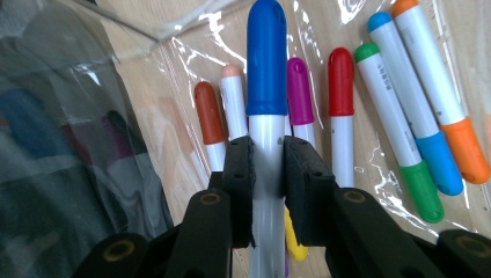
The physical length of the green cap at pixel column 422, row 187 comes to roughly 1.7 inches.
